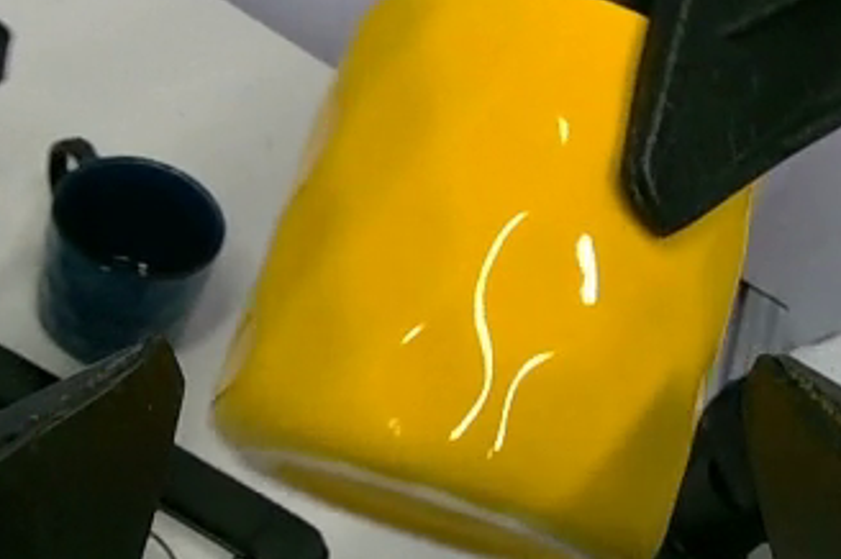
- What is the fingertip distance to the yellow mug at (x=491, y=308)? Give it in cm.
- 1 centimetre
